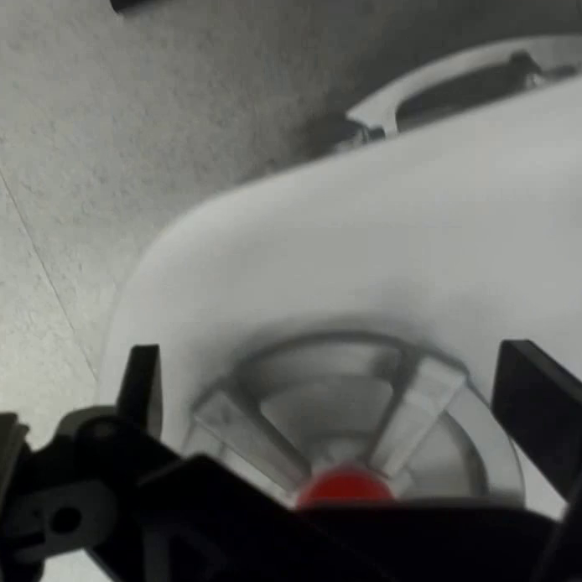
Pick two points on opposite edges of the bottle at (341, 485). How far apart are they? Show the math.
True span ≈ 2.8 cm
Opposite edges: (306, 488), (384, 483)
Apparent span = √((384 - 306)² + (488 - 483)²) = 78 px
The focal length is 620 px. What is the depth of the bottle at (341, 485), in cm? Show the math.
Depth = focal length · true span / apparent span = 620 · 2.8 / 78 = 22.3 cm
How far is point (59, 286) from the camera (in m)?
0.726
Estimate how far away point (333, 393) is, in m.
0.227
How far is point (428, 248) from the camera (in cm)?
21.9
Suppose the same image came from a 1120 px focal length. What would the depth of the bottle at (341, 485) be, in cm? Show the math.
Depth = focal length · true span / apparent span = 1120 · 2.8 / 78 = 40.2 cm
